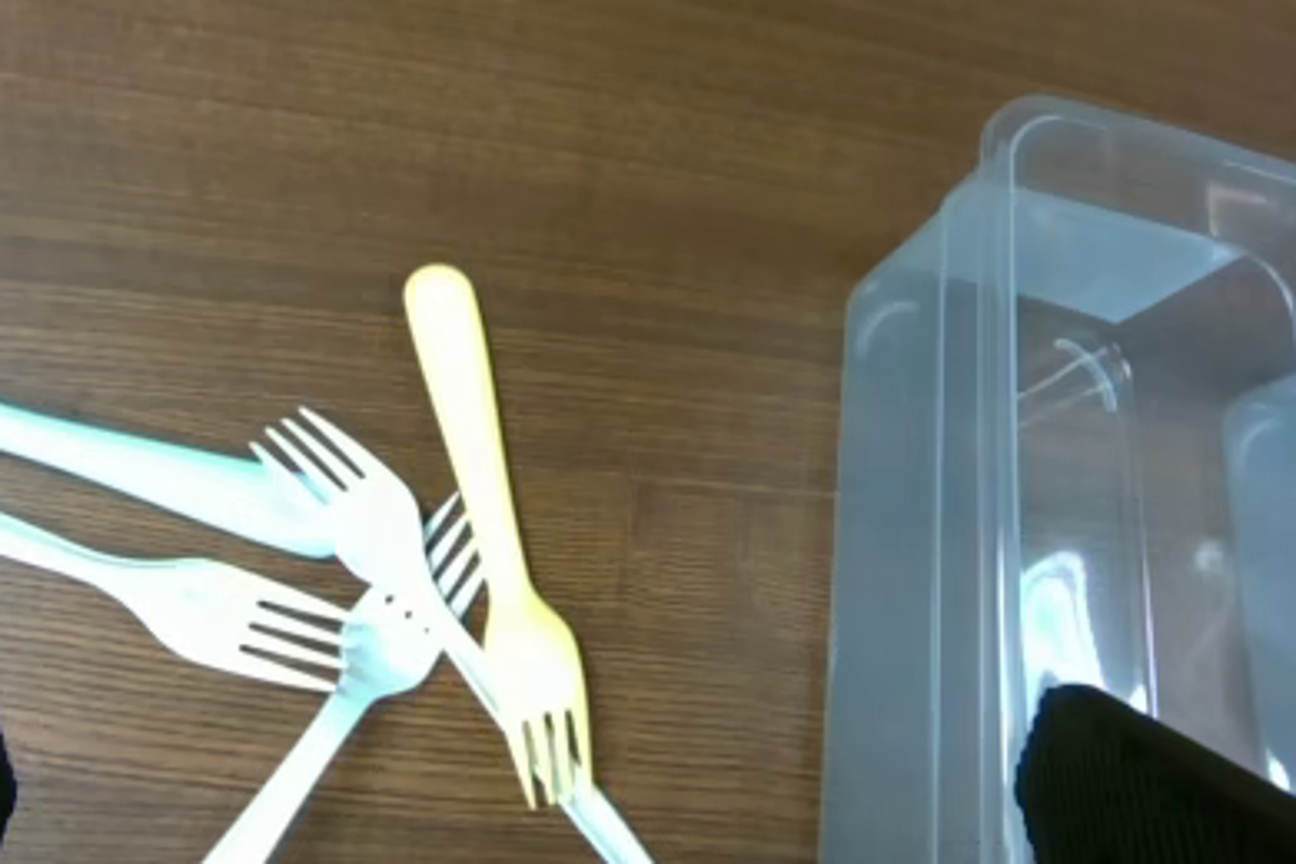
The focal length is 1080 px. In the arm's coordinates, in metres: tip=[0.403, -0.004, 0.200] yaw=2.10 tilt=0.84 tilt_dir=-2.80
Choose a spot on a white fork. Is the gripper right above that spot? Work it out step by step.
White fork: pixel (230, 619)
Where the gripper would land: (354, 752)
Gap right in the image ≈ -0.036 m
Gap up in the image ≈ 0.033 m
Image right, in the arm's axes = (cos(yaw), sin(yaw)) = (cos(2.10), sin(2.10)) = (-0.505, 0.863)
Image up, in the arm's axes = (-sin(yaw), cos(yaw)) = (-0.863, -0.505)
Move = gap right · image right + gap up · image up = -0.036 · (-0.505, 0.863) + 0.033 · (-0.863, -0.505) = (-0.010, -0.048) m
Goal = tip + move = (0.403, -0.004) + (-0.010, -0.048) = (0.393, -0.052) m
Length of the move = √((-0.010)² + (-0.048)²) = 0.049 m
Lined up (within 0.02 m)? 0.049 ≥ 0.02, so no
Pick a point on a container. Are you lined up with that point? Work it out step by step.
Container: pixel (1154, 520)
Where the gripper would land: (354, 752)
Gap right in the image ≈ 0.267 m
Gap up in the image ≈ 0.078 m
Image right, in the arm's axes = (cos(yaw), sin(yaw)) = (cos(2.10), sin(2.10)) = (-0.505, 0.863)
Image up, in the arm's axes = (-sin(yaw), cos(yaw)) = (-0.863, -0.505)
Move = gap right · image right + gap up · image up = 0.267 · (-0.505, 0.863) + 0.078 · (-0.863, -0.505) = (-0.202, 0.191) m
Goal = tip + move = (0.403, -0.004) + (-0.202, 0.191) = (0.201, 0.187) m
Length of the move = √((-0.202)² + 0.191²) = 0.278 m
Lined up (within 0.02 m)? 0.278 ≥ 0.02, so no
